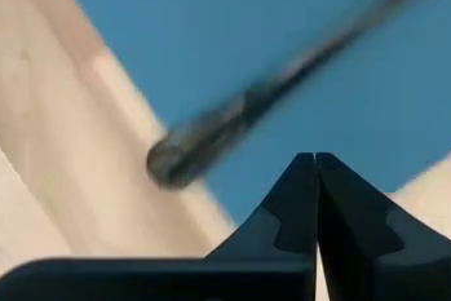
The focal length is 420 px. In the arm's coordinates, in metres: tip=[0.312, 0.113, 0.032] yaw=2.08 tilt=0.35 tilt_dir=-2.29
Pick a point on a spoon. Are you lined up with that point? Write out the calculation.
Spoon: pixel (386, 16)
Going straight down, the gripper lands at: (323, 145)
Gap right in the picture ≈ 0.022 m
Gap up in the picture ≈ 0.046 m
Picture right, in the arm's axes = (cos(yaw), sin(yaw)) = (cos(2.08), sin(2.08)) = (-0.487, 0.873)
Picture up, in the arm's axes = (-sin(yaw), cos(yaw)) = (-0.873, -0.487)
Move = gap right * picture right + gap up * picture up = 0.022 * (-0.487, 0.873) + 0.046 * (-0.873, -0.487) = (-0.051, -0.003) m
New position = tip + move = (0.312, 0.113) + (-0.051, -0.003) = (0.261, 0.110) m
Length of the move = sqrt((-0.051)^2 + (-0.003)^2) = 0.051 m
Lined up (within 0.02 m)? 0.051 >= 0.02, so no
